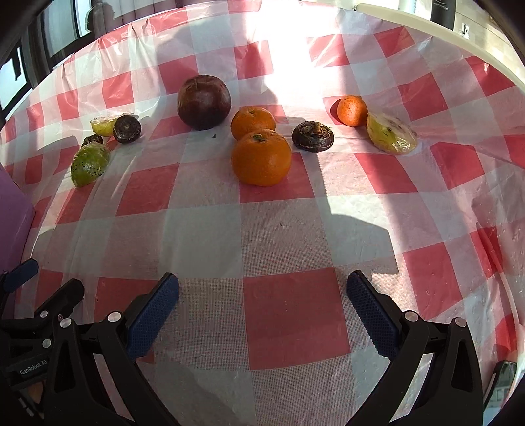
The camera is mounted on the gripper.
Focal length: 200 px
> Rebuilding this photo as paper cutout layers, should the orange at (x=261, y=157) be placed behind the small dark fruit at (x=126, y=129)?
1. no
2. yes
1.
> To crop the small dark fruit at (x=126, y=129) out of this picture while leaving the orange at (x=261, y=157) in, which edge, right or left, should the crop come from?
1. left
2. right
1.
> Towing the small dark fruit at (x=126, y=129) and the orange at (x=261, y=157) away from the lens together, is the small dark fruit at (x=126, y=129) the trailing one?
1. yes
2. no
2.
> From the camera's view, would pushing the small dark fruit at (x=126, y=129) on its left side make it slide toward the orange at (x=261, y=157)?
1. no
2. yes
2.
